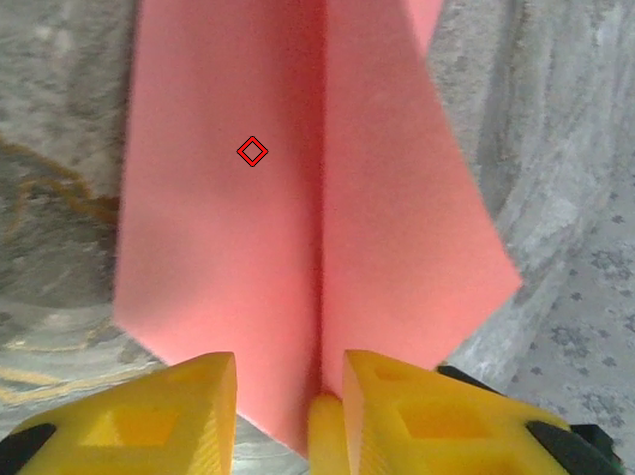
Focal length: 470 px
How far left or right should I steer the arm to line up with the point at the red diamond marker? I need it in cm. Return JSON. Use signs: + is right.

{"right_cm": -0.8}

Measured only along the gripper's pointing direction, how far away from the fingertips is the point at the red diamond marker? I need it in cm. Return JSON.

{"answer_cm": 3.4}

